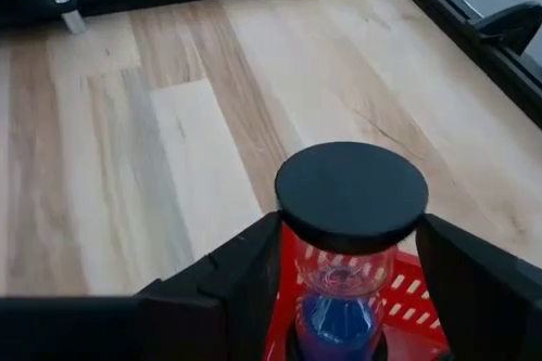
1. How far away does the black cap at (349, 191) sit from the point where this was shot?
4.1 inches.
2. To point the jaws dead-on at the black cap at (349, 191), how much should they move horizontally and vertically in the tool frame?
Left 0.1 inches and up 0.5 inches.
